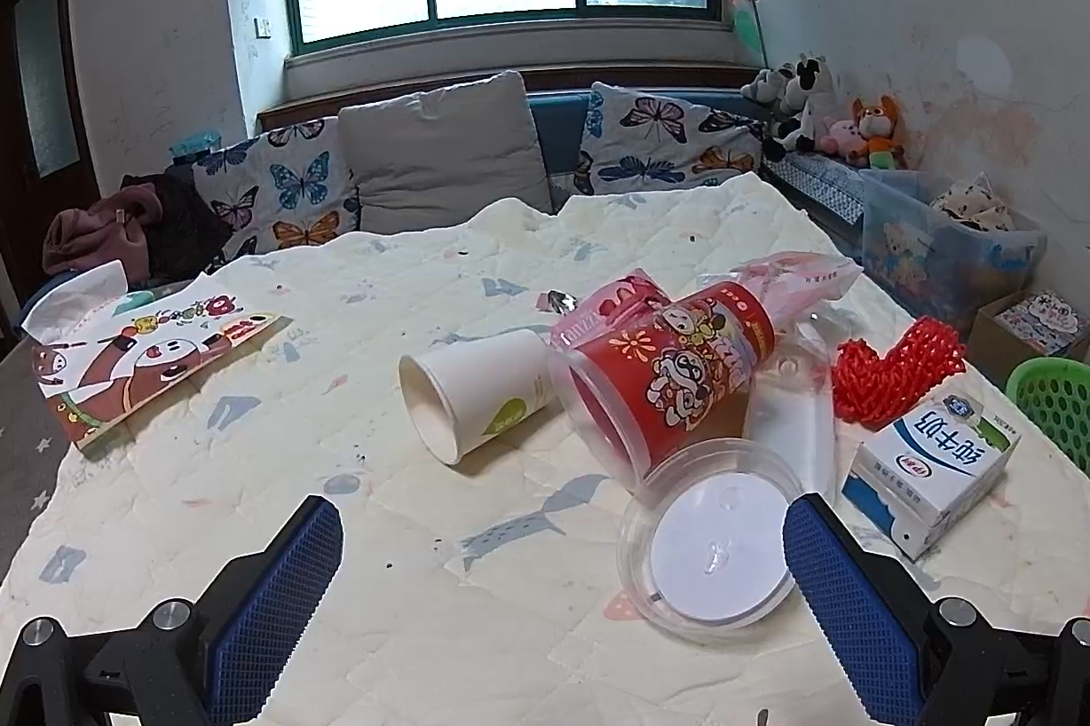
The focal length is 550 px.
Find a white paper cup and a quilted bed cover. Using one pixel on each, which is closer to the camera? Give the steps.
White paper cup: at (472, 389), depth ≈ 30.8 cm
Quilted bed cover: at (472, 718), depth ≈ 19.1 cm
Depths: 19.1 < 30.8
Closer: quilted bed cover
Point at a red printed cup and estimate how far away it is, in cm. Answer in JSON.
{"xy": [640, 385], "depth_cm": 26.4}
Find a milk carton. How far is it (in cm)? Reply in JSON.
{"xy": [936, 461], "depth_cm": 23.7}
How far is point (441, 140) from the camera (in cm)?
153.8
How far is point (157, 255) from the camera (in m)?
1.388
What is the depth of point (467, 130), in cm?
154.3
